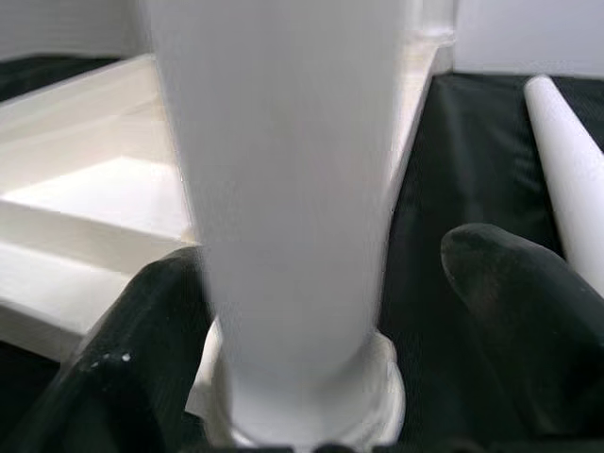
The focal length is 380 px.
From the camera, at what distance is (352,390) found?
8.7cm

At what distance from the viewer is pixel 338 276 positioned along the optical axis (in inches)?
2.74

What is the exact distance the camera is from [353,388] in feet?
0.284

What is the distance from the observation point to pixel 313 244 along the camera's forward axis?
0.209 feet

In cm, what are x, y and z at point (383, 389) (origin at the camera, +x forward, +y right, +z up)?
(9.6, 2.0, -4.2)

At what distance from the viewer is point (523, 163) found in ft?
1.048

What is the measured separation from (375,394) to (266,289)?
0.045 m

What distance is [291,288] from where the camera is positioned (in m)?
0.068

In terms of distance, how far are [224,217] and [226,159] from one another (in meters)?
0.010

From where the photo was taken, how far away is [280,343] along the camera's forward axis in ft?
0.247

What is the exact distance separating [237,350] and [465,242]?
5.9 cm

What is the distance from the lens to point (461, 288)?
9.1 centimetres

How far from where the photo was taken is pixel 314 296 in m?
0.070

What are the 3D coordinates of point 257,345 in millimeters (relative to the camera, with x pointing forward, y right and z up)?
(77, -9, -25)

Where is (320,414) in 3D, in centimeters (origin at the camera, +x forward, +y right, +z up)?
(8.4, 0.4, -4.3)

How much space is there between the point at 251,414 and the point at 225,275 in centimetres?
3.7

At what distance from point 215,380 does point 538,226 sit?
8.81 inches
